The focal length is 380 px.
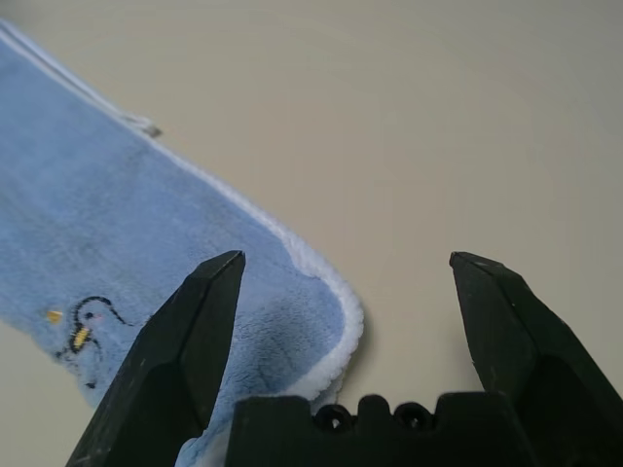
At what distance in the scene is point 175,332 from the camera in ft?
0.266

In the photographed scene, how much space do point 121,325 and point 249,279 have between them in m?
0.054

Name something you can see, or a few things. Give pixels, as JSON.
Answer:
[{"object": "small white tag", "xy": [146, 126]}]

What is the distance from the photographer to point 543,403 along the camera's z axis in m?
0.077

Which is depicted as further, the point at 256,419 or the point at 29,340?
the point at 29,340

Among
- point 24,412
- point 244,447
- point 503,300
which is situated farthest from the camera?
point 24,412

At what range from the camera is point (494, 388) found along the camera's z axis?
9.2 cm

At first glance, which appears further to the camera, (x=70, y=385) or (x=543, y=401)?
(x=70, y=385)

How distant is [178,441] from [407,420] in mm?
48

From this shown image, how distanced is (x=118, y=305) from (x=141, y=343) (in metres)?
0.090

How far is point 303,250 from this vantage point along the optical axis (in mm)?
179

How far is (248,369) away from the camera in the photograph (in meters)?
0.146

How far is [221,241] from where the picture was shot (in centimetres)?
17.7

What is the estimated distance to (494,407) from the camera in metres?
0.062

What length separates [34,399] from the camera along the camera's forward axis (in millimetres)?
139

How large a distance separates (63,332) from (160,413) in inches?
4.12

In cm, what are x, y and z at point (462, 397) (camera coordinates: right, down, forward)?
(2.6, 2.7, 6.4)

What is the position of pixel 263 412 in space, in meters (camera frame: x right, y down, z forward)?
(-0.007, 0.030, 0.064)
